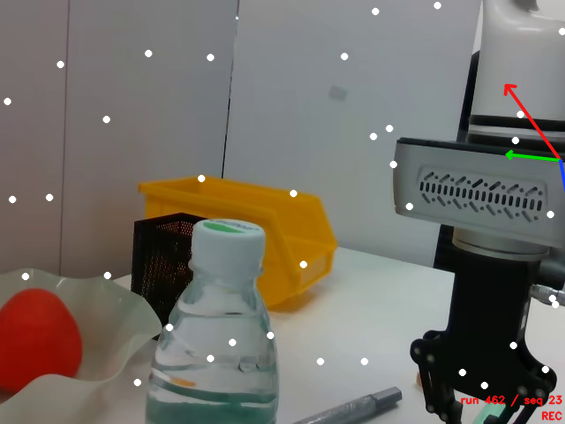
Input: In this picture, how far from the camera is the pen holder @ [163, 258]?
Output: 490 millimetres
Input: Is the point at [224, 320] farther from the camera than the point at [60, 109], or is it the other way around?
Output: The point at [60, 109]
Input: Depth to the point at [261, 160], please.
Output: 973 millimetres
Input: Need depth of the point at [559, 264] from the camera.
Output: 1261 millimetres
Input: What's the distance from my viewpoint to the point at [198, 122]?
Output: 878 millimetres
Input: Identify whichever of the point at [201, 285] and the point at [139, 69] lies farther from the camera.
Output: The point at [139, 69]
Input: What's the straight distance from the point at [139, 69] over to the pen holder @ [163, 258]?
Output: 329 millimetres
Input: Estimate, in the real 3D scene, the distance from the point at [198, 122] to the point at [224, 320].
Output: 691 millimetres
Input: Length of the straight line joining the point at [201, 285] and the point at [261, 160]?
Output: 758 millimetres
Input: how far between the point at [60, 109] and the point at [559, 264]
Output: 1137 millimetres
